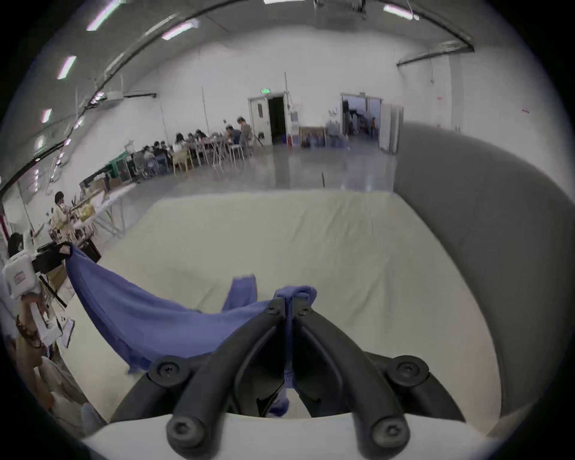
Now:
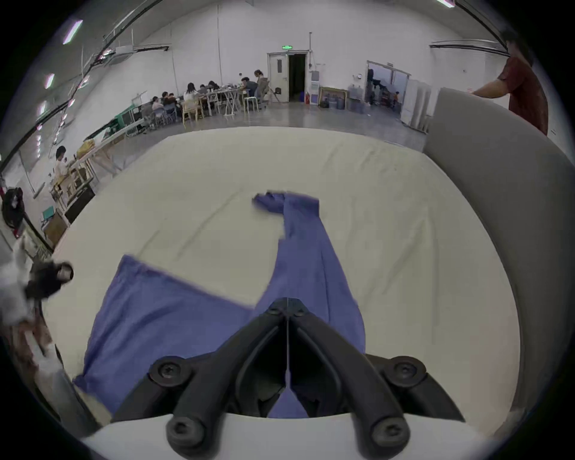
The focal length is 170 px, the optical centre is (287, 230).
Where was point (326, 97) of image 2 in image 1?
[306, 136]
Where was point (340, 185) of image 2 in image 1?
[306, 255]
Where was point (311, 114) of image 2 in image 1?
[294, 156]
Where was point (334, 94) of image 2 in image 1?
[314, 133]
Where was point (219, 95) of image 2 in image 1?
[206, 145]
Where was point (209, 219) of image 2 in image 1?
[207, 295]
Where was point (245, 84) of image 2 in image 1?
[229, 133]
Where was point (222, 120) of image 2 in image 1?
[211, 170]
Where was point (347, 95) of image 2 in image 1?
[325, 132]
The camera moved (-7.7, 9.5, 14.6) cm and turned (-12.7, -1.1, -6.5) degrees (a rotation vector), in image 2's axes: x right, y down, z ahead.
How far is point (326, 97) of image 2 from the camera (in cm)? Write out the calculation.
In image 1: (306, 136)
Lens distortion: too large to triangulate
Depth by eye ≈ 458.3 cm
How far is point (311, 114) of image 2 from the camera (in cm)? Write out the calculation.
In image 1: (294, 156)
Lens distortion: too large to triangulate
Depth by eye ≈ 380.1 cm
